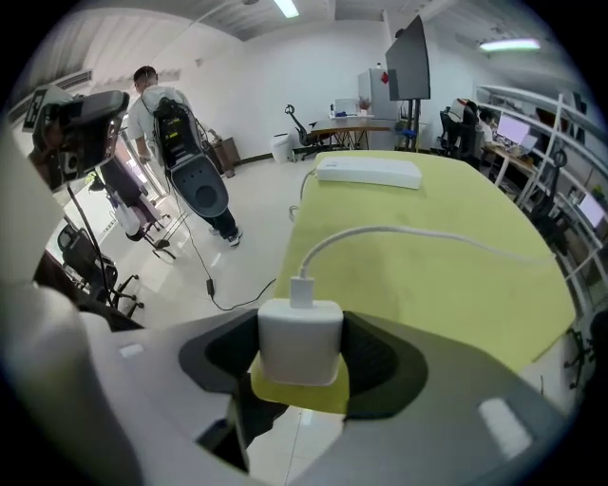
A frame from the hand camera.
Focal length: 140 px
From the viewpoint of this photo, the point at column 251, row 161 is 3.239 metres away.
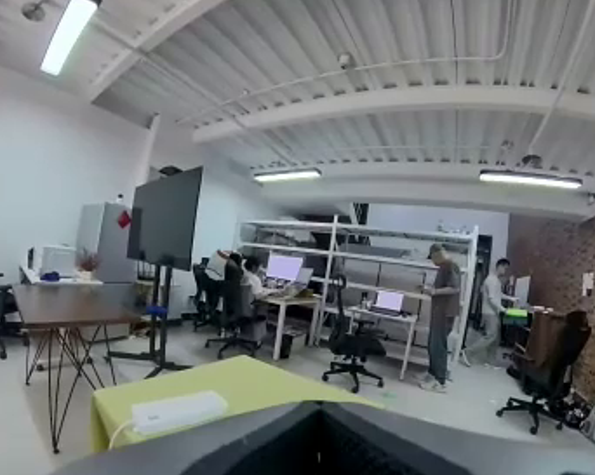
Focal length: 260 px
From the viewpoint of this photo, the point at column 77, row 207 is 2.559 metres away.
